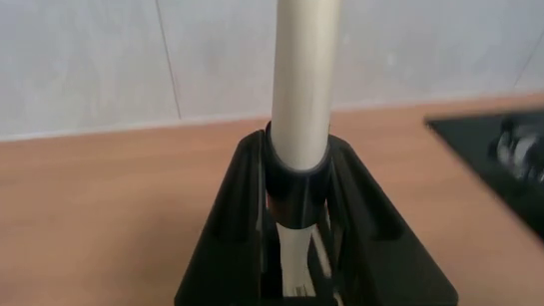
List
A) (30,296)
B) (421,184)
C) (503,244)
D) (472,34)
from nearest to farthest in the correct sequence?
(30,296)
(503,244)
(421,184)
(472,34)

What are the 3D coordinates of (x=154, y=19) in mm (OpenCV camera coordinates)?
(-203, -230, 563)

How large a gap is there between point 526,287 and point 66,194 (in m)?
0.664

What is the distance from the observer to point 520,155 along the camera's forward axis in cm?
63.1

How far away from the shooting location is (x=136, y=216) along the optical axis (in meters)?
0.468

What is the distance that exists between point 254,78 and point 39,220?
43.9cm

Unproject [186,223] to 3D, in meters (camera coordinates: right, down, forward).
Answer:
(-0.123, 0.101, 0.463)

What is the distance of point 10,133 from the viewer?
63.0 cm

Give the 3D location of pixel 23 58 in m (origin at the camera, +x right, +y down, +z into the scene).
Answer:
(-0.430, -0.164, 0.559)

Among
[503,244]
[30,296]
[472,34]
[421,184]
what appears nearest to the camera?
[30,296]

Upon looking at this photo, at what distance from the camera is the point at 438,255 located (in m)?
0.449

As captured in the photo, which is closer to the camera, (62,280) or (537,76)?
(62,280)

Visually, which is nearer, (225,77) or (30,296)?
(30,296)

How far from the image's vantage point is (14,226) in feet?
1.451

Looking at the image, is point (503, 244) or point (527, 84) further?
point (527, 84)

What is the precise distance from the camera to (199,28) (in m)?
0.586

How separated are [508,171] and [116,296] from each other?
26.33 inches

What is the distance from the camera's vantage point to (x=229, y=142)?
633 millimetres

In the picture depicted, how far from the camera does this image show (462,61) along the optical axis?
0.744 m

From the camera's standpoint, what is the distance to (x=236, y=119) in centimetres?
69.8

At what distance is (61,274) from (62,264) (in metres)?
0.014

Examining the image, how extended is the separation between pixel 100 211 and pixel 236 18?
394 millimetres

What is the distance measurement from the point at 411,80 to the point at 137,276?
680 millimetres
